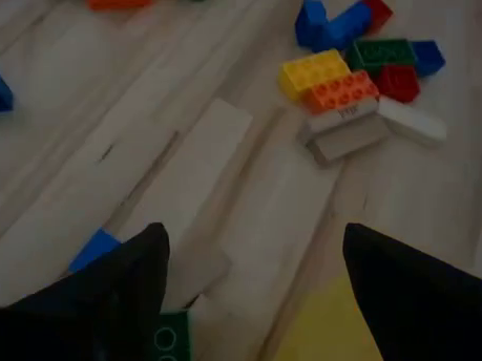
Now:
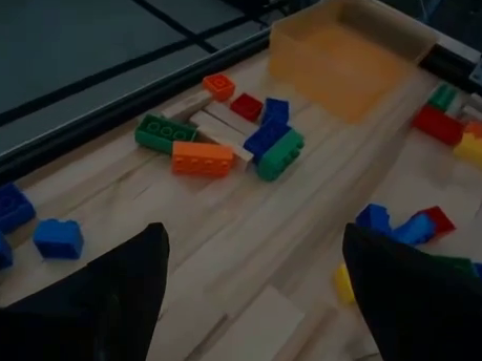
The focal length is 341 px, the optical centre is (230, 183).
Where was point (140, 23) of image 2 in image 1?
out of view
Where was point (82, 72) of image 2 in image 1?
out of view
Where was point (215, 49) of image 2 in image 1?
out of view
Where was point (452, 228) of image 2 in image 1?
[389, 13]
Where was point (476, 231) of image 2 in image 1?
[415, 17]
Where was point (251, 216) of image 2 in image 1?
[186, 38]
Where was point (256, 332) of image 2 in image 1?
[210, 140]
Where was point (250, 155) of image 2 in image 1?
out of view
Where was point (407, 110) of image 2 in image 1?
out of view
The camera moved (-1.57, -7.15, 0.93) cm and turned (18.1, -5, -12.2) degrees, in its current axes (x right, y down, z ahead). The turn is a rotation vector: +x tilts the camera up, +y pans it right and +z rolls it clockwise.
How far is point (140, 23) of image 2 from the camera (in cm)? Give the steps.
Same point in image 1: out of view, so can't triangulate
Depth ≈ 209.8 cm
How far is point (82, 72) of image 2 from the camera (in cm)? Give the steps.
Same point in image 1: out of view, so can't triangulate
Depth ≈ 174.0 cm
